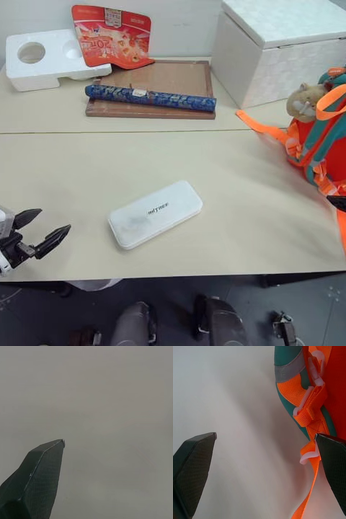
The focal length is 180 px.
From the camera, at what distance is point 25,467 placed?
6.8 cm

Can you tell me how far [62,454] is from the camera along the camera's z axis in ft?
0.331

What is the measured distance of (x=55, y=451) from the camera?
0.090 meters

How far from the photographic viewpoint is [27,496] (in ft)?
0.198

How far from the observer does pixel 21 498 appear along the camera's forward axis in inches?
2.28

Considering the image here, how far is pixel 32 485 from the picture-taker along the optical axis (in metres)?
0.064

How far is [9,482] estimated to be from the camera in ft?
0.207
